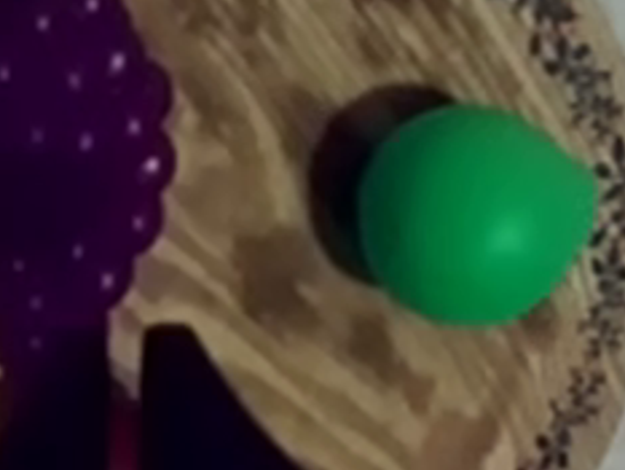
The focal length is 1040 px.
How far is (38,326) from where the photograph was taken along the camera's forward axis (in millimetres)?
267

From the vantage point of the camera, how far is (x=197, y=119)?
1.015ft

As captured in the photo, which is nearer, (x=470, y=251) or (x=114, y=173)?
(x=114, y=173)

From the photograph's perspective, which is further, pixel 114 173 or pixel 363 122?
pixel 363 122

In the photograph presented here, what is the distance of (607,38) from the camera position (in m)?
0.355

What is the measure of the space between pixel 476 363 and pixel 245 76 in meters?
0.134

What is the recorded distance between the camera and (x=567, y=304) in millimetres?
372

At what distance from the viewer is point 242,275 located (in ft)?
1.064

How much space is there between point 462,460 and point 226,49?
170mm

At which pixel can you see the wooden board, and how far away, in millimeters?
[272,286], 329 millimeters

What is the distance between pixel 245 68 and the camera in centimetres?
31.3

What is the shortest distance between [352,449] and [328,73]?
0.417 feet

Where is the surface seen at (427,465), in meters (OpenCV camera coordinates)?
(0.043, 0.082, 0.365)

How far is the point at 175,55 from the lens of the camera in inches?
11.92

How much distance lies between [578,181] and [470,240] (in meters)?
0.044

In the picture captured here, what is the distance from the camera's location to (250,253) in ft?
1.063

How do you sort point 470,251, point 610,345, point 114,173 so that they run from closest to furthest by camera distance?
point 114,173 → point 470,251 → point 610,345

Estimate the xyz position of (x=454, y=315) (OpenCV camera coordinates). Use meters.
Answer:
(0.042, 0.024, 0.306)
